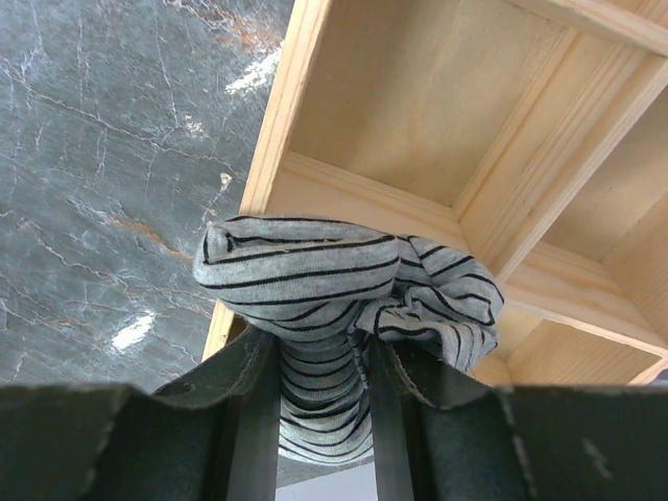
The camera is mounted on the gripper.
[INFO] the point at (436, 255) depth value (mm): 118
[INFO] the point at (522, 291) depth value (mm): 144
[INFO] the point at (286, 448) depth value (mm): 130
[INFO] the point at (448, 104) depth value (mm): 145
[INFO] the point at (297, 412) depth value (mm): 121
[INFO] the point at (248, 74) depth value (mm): 142
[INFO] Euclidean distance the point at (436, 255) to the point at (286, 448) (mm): 77
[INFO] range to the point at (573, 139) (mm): 111
